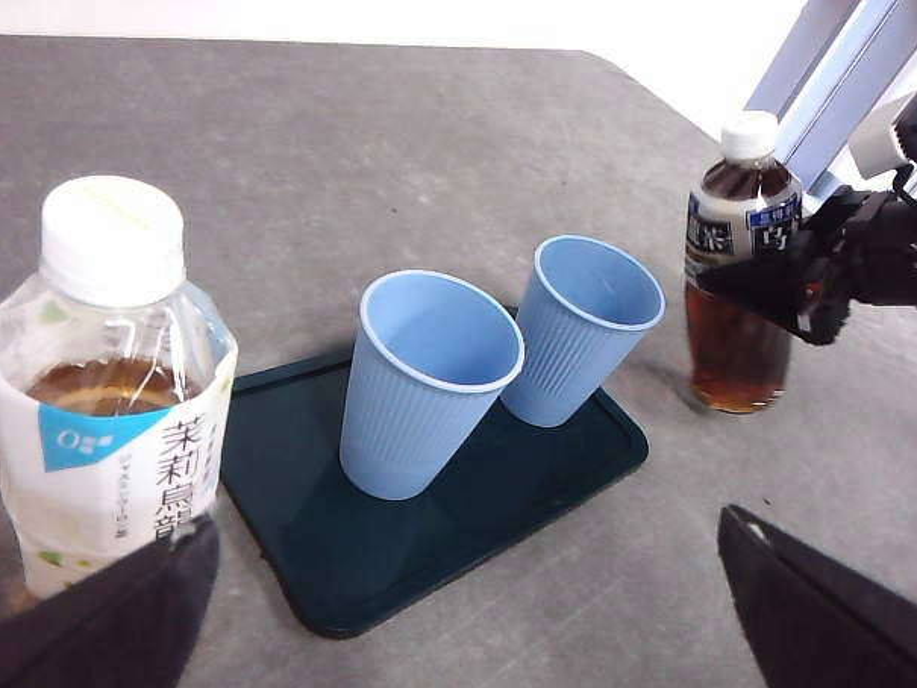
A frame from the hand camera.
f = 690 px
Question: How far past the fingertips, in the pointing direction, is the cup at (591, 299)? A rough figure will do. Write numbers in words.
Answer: Thirteen inches.

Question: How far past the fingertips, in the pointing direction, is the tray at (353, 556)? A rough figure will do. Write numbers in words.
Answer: Eight inches.

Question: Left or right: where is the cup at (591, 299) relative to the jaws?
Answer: Right.

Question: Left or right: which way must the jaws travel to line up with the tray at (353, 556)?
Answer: Left.

